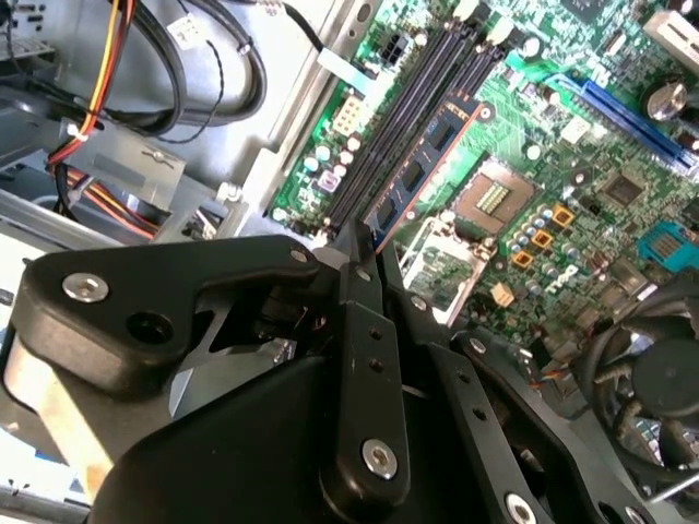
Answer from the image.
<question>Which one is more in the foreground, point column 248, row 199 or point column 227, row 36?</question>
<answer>Point column 227, row 36.</answer>
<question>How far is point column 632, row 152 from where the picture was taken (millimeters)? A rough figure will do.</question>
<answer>256 mm.</answer>
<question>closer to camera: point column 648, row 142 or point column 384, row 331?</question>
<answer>Point column 384, row 331.</answer>
